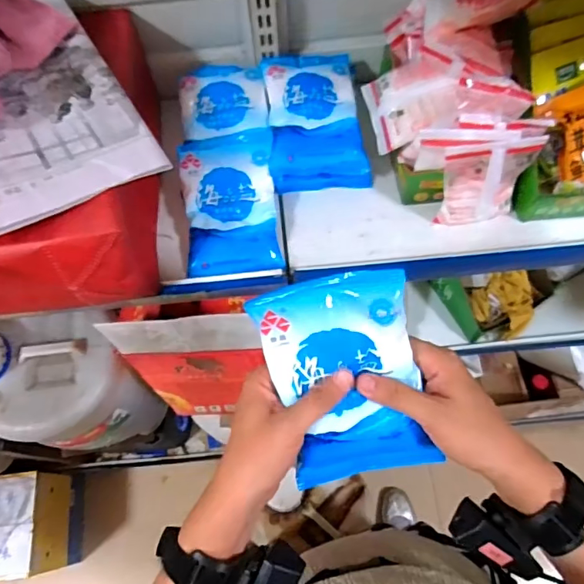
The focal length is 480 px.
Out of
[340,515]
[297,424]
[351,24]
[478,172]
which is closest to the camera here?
[297,424]

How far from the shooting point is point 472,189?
0.526 m

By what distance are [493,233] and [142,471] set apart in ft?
4.109

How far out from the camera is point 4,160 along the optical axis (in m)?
0.439

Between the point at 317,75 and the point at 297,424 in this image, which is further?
the point at 317,75

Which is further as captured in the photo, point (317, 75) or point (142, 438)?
point (142, 438)

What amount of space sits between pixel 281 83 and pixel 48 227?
1.065 ft

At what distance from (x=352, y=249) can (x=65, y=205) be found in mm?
310

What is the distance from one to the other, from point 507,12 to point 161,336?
1.807 feet

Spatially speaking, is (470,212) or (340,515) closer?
(470,212)

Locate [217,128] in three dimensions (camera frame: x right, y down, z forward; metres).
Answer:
(-0.090, -0.197, 0.585)

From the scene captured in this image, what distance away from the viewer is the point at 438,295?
0.934 metres

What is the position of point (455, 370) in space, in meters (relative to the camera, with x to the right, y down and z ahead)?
(0.120, 0.058, 0.355)

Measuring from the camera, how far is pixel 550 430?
5.021 ft

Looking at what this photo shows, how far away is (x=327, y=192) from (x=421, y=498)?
1.089 metres

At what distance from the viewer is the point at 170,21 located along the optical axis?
59.6 cm

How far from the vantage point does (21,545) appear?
112.7 cm

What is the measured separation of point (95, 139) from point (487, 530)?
1.564 feet

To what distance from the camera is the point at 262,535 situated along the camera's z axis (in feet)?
3.451

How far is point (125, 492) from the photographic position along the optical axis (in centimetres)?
141.4

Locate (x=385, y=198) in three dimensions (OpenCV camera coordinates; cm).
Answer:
(11.7, -11.7, 60.4)

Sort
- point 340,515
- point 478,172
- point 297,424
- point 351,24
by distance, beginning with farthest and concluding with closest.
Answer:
point 340,515 > point 351,24 > point 478,172 > point 297,424

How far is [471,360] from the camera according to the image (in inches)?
41.30
